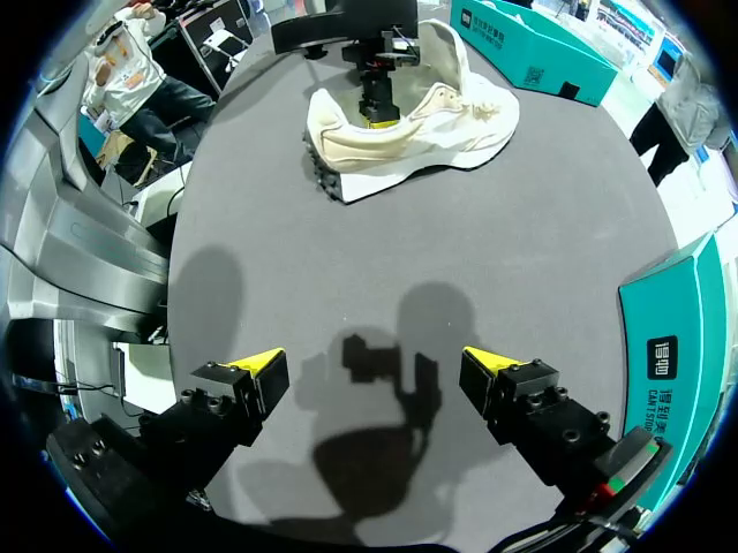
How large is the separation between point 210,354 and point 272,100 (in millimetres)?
426

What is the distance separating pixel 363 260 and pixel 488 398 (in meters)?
0.186

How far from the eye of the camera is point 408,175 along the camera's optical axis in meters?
0.261

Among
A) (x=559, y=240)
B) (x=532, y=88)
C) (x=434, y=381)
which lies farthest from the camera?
(x=532, y=88)

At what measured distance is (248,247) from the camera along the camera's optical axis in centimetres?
26.2

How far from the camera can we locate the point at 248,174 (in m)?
0.295

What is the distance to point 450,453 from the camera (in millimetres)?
182

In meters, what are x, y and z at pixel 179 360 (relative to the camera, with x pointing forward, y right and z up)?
(0.226, -0.254, -0.124)

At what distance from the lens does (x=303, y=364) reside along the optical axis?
0.721ft

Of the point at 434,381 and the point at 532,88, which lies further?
the point at 532,88

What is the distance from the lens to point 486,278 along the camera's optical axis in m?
0.231

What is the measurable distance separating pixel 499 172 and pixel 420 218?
0.130 meters

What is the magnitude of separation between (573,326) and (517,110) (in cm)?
27.8

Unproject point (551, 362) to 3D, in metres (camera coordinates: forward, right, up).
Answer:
(0.197, 0.192, -0.105)

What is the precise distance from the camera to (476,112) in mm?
204

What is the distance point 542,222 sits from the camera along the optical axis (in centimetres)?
24.2

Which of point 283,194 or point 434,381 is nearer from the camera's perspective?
point 434,381

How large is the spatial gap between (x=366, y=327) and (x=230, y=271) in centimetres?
17.4

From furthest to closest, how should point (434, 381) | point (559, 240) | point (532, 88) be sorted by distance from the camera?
point (532, 88), point (559, 240), point (434, 381)

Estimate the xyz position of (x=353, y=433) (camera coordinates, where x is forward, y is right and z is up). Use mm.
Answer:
(196, -20, -164)

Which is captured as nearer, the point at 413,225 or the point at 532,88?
the point at 413,225

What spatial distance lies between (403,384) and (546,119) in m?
0.470

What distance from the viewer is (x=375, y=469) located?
182mm
